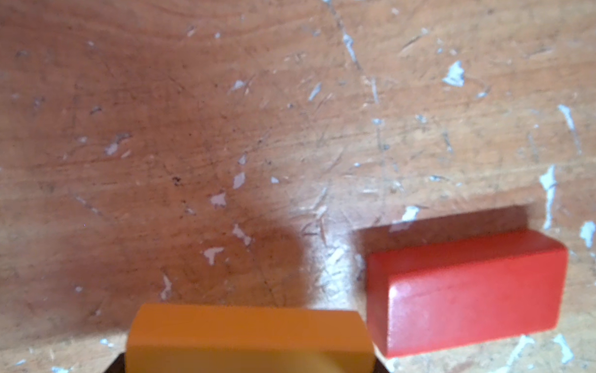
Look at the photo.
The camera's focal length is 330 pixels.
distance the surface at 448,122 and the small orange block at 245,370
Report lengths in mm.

~90 mm

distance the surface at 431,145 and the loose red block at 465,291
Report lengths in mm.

~43 mm

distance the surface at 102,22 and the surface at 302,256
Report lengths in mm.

~85 mm

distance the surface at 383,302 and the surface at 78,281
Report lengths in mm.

~94 mm

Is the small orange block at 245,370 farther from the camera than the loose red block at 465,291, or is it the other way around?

the loose red block

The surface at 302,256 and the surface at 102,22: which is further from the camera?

the surface at 302,256

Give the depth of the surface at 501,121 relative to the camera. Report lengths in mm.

~116 mm

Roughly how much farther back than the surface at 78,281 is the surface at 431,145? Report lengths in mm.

~21 mm

